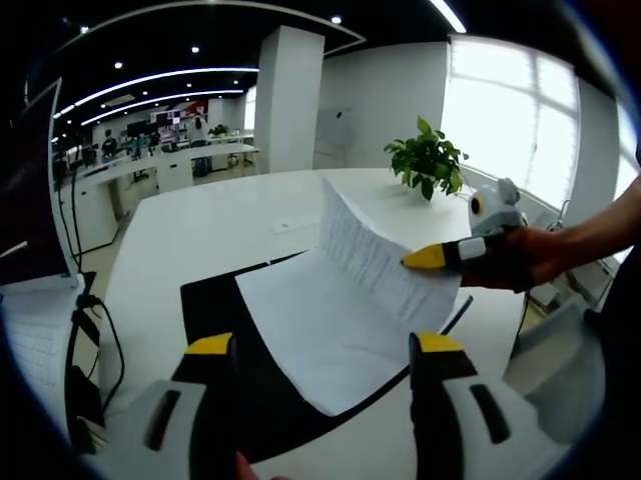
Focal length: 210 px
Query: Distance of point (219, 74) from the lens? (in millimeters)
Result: 4228 millimetres
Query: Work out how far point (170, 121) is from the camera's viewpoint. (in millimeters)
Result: 3234 millimetres
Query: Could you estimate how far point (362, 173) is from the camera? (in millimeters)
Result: 1272 millimetres
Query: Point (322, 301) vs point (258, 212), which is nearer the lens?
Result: Point (322, 301)
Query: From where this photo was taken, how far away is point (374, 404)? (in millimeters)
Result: 191 millimetres
